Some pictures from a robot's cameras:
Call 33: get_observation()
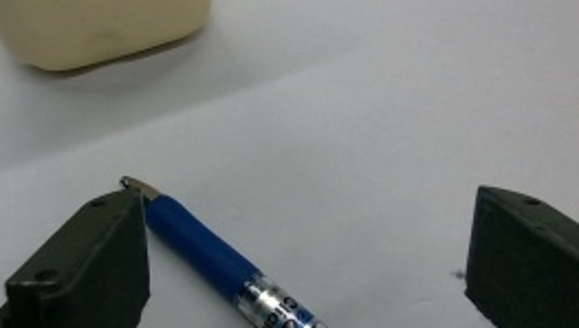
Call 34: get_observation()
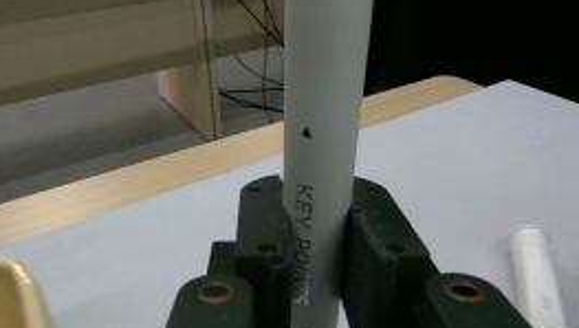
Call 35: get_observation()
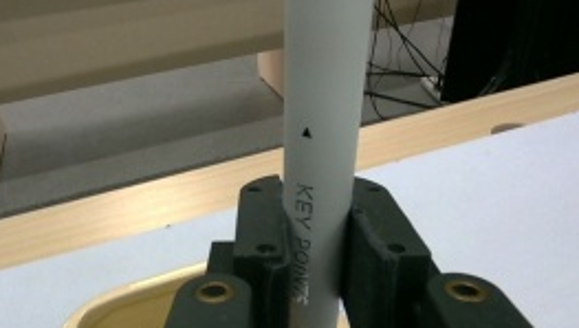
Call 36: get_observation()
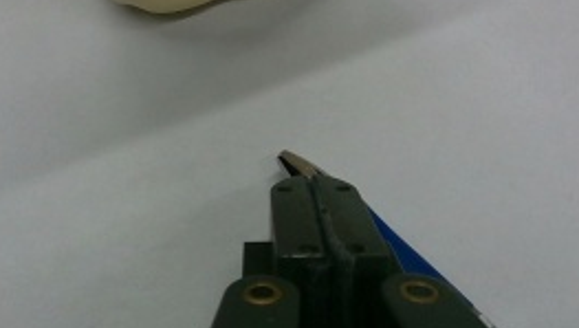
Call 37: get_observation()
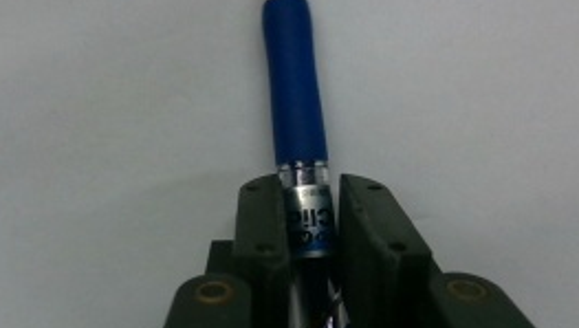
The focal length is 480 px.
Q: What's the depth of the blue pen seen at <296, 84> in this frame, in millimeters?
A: Approx. 95 mm
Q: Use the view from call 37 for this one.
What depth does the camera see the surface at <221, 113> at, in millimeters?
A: Approx. 115 mm
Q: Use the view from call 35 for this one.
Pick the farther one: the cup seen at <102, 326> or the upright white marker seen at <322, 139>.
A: The cup
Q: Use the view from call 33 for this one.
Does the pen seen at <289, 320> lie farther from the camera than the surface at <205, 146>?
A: Nope
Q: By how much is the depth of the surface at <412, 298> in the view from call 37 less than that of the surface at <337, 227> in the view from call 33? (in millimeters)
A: 79 mm
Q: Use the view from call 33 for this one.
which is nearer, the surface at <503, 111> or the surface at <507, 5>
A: The surface at <503, 111>
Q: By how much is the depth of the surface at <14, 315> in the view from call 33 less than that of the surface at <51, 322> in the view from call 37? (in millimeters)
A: 45 mm
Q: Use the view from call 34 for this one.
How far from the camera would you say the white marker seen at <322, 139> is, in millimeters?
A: Approx. 83 mm
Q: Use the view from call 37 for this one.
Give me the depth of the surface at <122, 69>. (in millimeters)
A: Approx. 116 mm
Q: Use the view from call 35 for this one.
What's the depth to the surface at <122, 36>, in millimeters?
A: Approx. 1460 mm
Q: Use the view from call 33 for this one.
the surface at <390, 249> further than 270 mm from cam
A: Nope
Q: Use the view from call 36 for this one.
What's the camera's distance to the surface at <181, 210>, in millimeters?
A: Approx. 116 mm
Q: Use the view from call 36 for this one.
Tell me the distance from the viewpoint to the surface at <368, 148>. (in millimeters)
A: Approx. 126 mm
